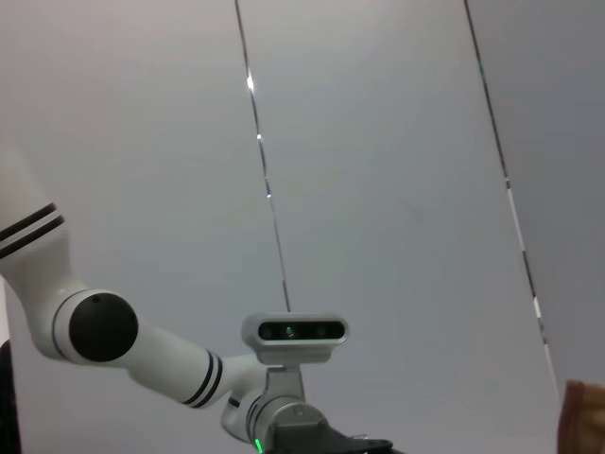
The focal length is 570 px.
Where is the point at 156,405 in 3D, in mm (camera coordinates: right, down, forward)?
(-211, 246, 800)

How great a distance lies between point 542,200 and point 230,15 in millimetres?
569

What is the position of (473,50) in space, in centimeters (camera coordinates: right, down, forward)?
(27.9, -30.2, 98.1)

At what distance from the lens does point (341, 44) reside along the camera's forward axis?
3.127ft

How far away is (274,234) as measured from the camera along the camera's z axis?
2.879 feet

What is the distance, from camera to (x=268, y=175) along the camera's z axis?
0.90 meters

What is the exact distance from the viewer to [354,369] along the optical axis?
864 millimetres

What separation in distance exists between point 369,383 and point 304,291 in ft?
0.55

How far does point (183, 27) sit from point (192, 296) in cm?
42.5

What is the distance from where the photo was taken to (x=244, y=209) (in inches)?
34.50

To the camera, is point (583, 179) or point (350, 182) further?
point (350, 182)

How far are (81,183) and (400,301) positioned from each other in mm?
511

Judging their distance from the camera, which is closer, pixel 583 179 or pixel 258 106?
pixel 583 179

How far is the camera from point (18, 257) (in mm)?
481

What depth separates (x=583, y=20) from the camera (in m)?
0.75

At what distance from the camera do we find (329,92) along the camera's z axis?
3.069 feet

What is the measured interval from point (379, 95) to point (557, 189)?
1.028ft

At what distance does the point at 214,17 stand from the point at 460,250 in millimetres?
544

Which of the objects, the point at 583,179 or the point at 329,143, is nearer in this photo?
the point at 583,179

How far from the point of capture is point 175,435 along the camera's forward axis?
0.80m

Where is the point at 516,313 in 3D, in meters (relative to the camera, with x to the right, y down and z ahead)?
(0.329, 0.135, 0.913)
